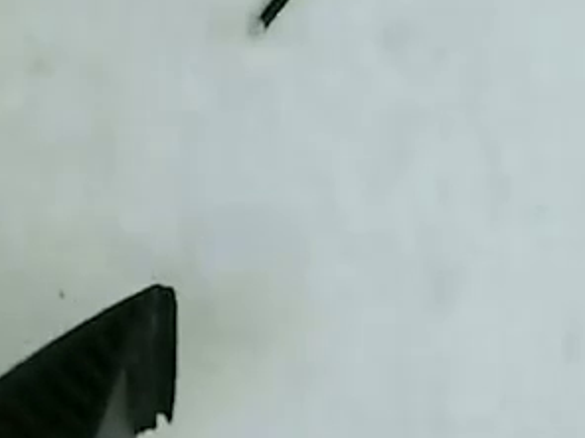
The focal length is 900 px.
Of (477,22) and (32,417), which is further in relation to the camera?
(477,22)

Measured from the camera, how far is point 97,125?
22.0 cm

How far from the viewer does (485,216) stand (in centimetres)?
22.6

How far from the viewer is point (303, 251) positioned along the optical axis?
0.711 feet

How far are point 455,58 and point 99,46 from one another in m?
0.093

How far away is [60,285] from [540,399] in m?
0.113

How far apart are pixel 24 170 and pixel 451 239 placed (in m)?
0.105

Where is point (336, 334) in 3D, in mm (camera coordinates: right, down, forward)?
(10, 27, 212)

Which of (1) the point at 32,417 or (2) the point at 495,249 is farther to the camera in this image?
(2) the point at 495,249

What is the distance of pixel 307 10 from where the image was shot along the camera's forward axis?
0.779 ft

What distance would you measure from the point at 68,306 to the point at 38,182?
32 mm

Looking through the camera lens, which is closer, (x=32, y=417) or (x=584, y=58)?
(x=32, y=417)

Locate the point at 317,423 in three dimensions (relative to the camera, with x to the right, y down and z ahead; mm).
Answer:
(5, 46, 205)

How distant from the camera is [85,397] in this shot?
0.103 metres

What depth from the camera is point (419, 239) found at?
0.221m

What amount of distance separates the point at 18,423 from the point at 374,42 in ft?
0.539

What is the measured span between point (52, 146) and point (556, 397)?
5.22 inches

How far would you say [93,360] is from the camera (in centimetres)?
11.1

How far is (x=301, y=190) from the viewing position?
0.727 feet

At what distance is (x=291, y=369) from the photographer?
8.17 inches

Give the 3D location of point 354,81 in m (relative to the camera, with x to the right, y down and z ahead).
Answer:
(0.016, -0.035, 0.233)
